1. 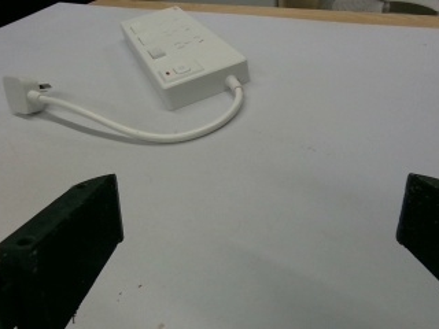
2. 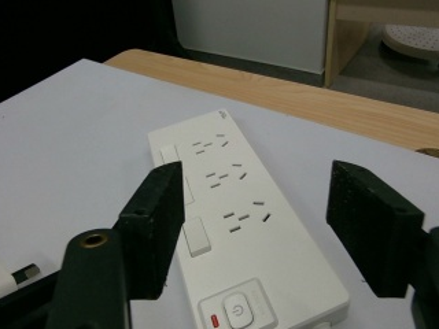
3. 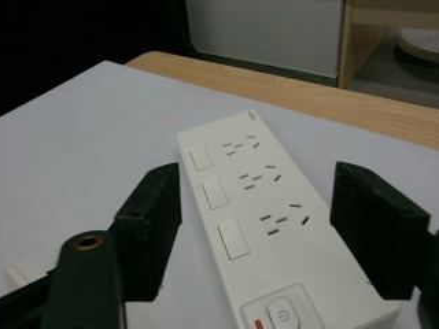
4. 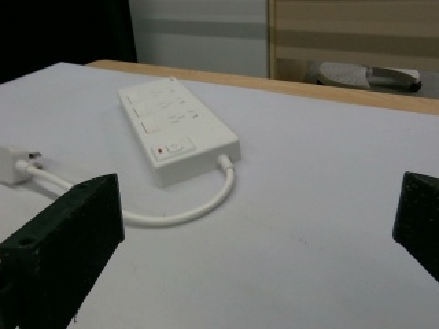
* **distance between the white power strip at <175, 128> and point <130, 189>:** 8cm
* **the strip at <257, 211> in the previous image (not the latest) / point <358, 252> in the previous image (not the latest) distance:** 12cm
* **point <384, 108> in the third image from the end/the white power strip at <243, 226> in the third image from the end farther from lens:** point <384, 108> in the third image from the end
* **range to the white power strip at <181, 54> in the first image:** 31cm
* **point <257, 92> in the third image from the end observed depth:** 40cm
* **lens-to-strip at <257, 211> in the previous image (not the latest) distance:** 21cm
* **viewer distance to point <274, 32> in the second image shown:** 139cm
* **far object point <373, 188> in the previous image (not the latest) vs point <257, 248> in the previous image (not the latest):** point <257, 248> in the previous image (not the latest)
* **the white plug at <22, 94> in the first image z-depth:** 30cm
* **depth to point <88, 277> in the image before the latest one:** 6cm
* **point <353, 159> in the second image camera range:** 26cm
